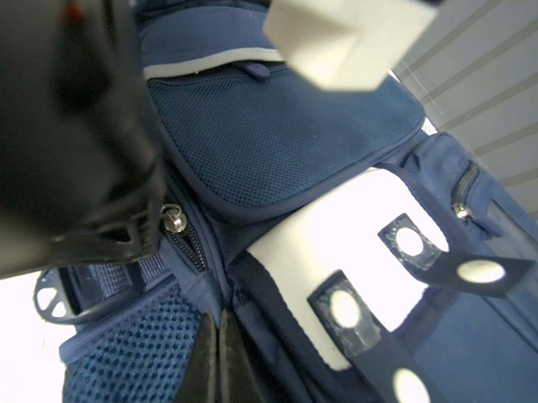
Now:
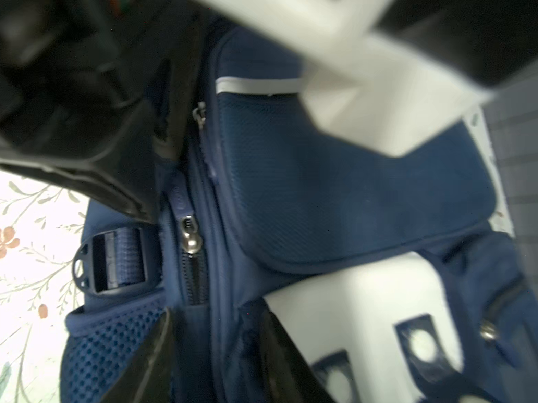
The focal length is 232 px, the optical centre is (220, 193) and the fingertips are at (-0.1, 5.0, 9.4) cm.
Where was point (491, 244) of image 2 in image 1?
[434, 143]
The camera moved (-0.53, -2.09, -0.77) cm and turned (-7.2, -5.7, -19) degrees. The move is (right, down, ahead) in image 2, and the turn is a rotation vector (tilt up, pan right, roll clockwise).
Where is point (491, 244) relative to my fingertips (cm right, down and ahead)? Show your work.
Same point in image 1: (434, 143)
Lens distortion: small, but non-square pixels can throw off triangulation
Depth: about 15.8 cm
Right of the camera: about 18.6 cm
Down from the camera: about 3.3 cm
From the fingertips = (right, down, depth) - fingertips = (18.6, 3.3, 15.8) - (-0.1, 5.0, 9.4) = (18.7, -1.7, 6.4) cm
Is that point where the fingertips would close? no
